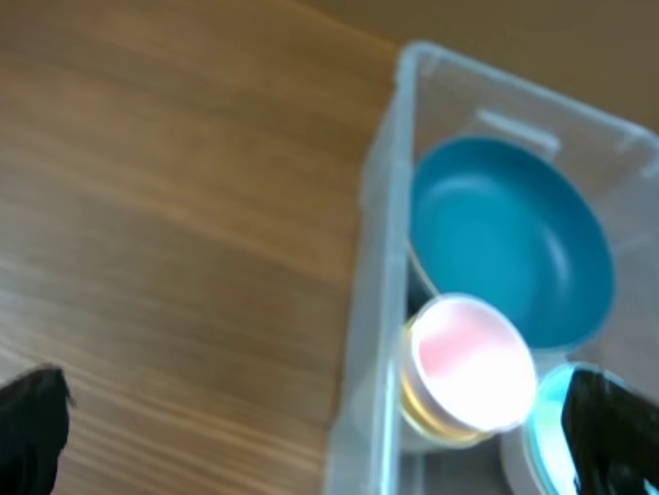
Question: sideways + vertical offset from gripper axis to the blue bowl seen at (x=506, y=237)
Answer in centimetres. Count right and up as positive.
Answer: [17.8, -17.0]

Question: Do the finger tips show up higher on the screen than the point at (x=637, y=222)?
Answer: no

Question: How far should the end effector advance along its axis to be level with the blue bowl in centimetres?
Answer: 36.2

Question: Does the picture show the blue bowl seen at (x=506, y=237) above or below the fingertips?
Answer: above

